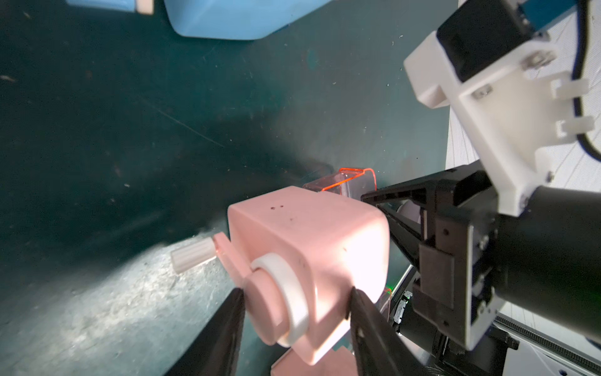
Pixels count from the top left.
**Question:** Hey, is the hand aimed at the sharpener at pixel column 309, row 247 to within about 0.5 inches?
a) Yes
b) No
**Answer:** b

